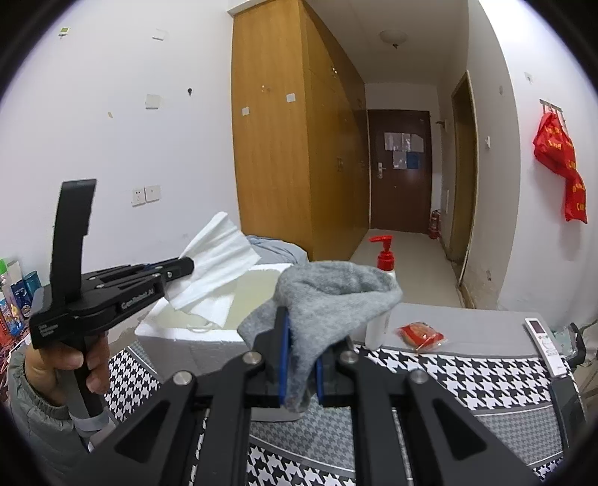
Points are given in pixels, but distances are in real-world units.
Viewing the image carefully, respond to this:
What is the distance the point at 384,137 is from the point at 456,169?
59.75 inches

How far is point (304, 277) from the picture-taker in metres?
0.122

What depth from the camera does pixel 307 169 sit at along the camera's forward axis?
1.362 m

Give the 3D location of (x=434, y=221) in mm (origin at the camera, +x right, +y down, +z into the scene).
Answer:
(2110, -514, 3106)

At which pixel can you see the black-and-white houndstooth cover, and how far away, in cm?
(467, 374), 26.7 cm

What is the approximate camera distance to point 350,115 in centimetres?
216.7

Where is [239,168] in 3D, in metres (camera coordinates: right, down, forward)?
(-0.446, -0.636, 1.564)

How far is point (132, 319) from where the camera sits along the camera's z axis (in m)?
0.955

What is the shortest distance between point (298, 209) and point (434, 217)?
269.2cm

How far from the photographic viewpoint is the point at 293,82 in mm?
1164

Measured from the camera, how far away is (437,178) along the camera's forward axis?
3029 millimetres

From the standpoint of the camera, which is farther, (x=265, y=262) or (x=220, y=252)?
(x=265, y=262)

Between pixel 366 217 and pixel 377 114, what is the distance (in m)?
1.755

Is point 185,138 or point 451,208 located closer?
point 185,138

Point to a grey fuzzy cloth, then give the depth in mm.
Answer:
(329, 295), 110 mm

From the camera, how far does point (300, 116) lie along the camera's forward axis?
1243mm

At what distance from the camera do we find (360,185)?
290.5cm

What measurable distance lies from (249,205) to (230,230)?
1455 millimetres

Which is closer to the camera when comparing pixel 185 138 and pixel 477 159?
pixel 185 138
